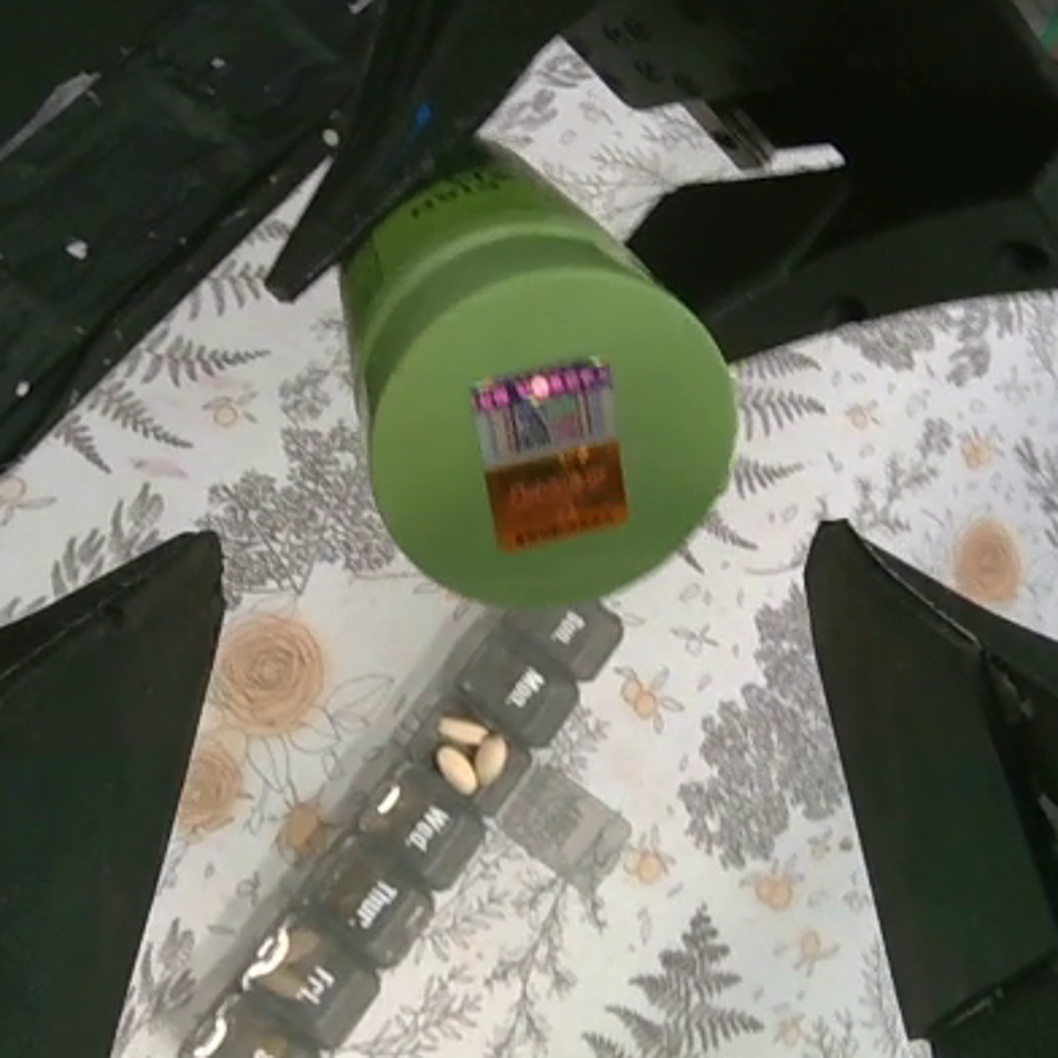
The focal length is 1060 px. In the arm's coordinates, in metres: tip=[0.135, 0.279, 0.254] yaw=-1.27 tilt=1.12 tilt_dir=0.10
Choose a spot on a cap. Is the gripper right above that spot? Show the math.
Cap: at (538, 441)
Going straight down, the gripper lands at: (514, 558)
Error right in the image ≈ -0.003 m
Error up in the image ≈ 0.014 m
Image right, in the arm's axes = (cos(yaw), sin(yaw)) = (cos(-1.27), sin(-1.27)) = (0.296, -0.955)
Image up, in the arm's axes = (-sin(yaw), cos(yaw)) = (0.955, 0.296)
Move = error right * image right + error up * image up = -0.003 * (0.296, -0.955) + 0.014 * (0.955, 0.296) = (0.012, 0.007) m
Goal = tip + move = (0.135, 0.279) + (0.012, 0.007) = (0.147, 0.286) m
Length of the move = sqrt(0.012^2 + 0.007^2) = 0.014 m
Lined up (within 0.02 m)? 0.014 < 0.02, so yes
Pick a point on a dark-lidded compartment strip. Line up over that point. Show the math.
Dark-lidded compartment strip: at (392, 846)
Going straight down, the gripper lands at: (514, 558)
Error right in the image ≈ 0.046 m, ignoring height (the point only appears left of the landing spot because of the viewpoint)
Error up in the image ≈ -0.076 m
Image right, in the arm's axes = (cos(yaw), sin(yaw)) = (cos(-1.27), sin(-1.27)) = (0.296, -0.955)
Image up, in the arm's axes = (-sin(yaw), cos(yaw)) = (0.955, 0.296)
Move = error right * image right + error up * image up = 0.046 * (0.296, -0.955) + (-0.076) * (0.955, 0.296) = (-0.059, -0.066) m
Goal = tip + move = (0.135, 0.279) + (-0.059, -0.066) = (0.076, 0.213) m
Length of the move = sqrt((-0.059)^2 + (-0.066)^2) = 0.089 m
Already lined up (within 0.02 m)? 0.089 >= 0.02, so no
